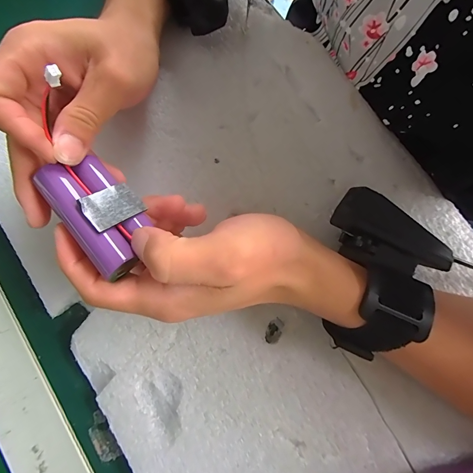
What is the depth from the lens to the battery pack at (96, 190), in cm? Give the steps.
Edges: (48, 65), (113, 282)
Real size parallel to the image plane ≈ 11.5 cm
Size in pixels = √((113 − 48)² + (282 − 65)²) = 227 px
Focal length ≈ 310 px
Depth = focal length × real size / size in pixels = 310 × 11.5 / 227 = 15.7 cm
